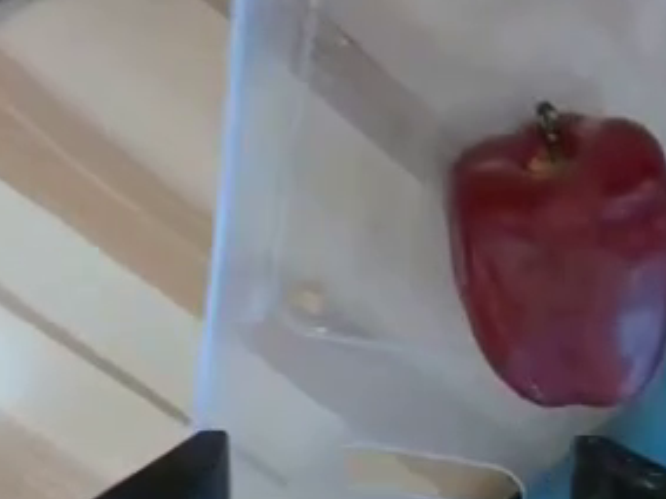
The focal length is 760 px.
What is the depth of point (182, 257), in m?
0.271
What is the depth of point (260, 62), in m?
0.234
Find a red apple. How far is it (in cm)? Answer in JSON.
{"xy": [565, 262], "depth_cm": 20.4}
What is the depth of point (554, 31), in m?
0.225
